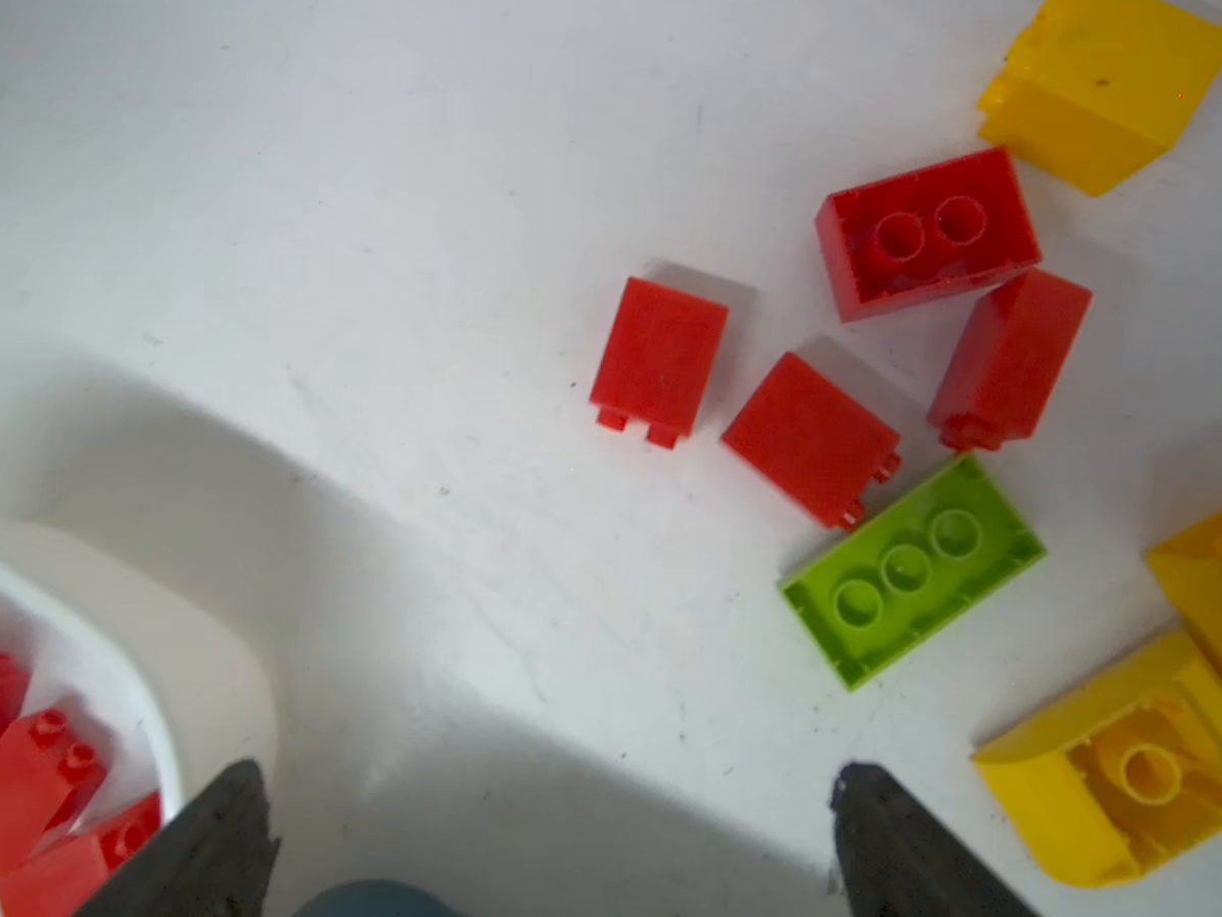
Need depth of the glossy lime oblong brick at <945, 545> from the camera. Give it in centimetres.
About 19.2 cm from the camera.
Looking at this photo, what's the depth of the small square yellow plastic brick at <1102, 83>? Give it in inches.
Approximately 6.9 in.
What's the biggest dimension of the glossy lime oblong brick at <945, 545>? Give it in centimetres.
6.3 cm.
